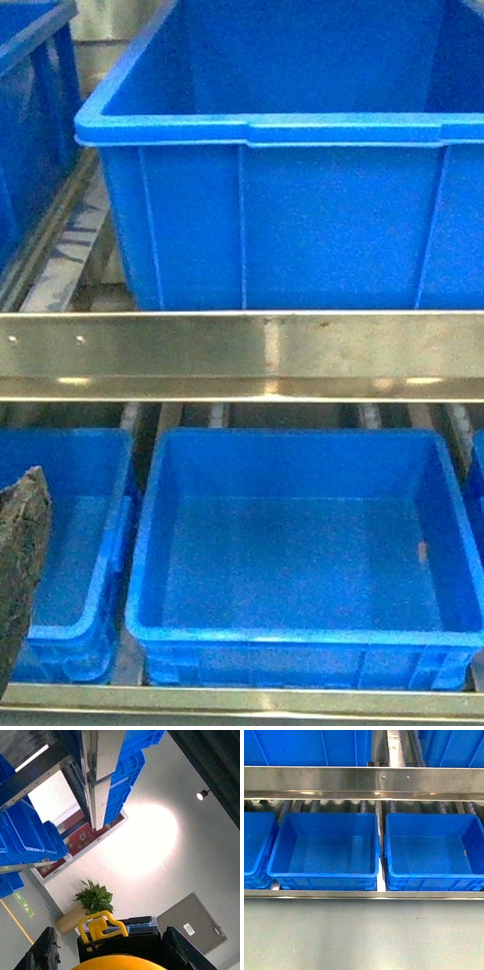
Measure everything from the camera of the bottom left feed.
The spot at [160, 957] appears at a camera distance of 9 centimeters.
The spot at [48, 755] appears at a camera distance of 93 centimeters.
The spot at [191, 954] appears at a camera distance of 8 centimeters.
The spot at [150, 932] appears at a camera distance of 9 centimeters.
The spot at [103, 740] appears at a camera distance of 59 centimeters.
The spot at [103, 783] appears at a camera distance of 102 centimeters.
